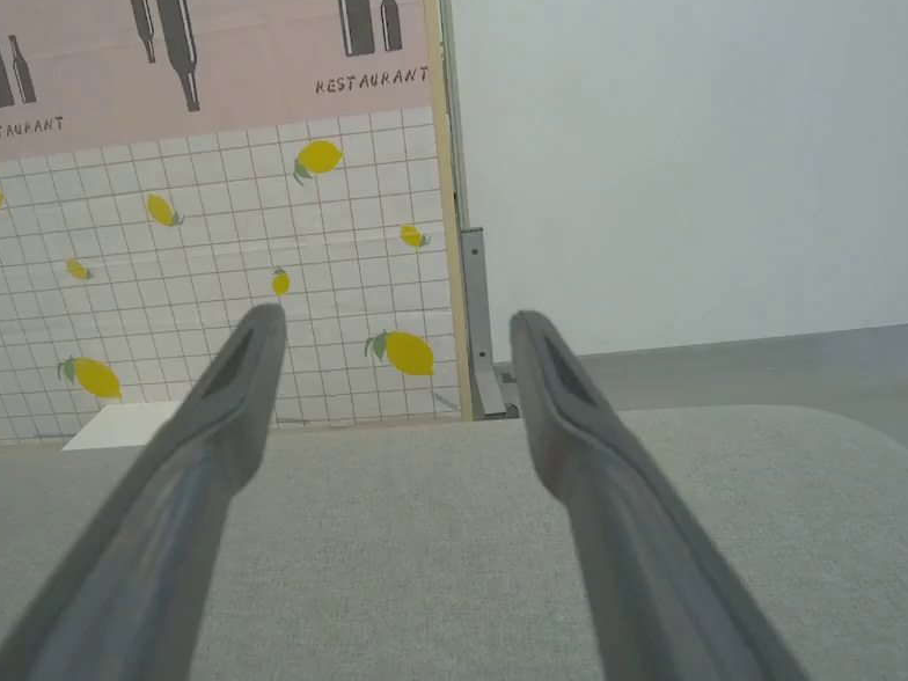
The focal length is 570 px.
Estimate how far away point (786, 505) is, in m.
0.36
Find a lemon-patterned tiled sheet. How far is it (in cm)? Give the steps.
Pixel: (30, 286)
Opposite edges: (97, 149), (126, 401)
Size in pixels = sqrt((126 - 97)^2 + (401 - 149)^2) = 254 px
Actual size: about 47.2 cm
Depth = focal length * actual size / size in pixels = 570 * 47.2 / 254 = 105.9 cm
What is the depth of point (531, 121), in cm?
105.2
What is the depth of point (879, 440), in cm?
43.2
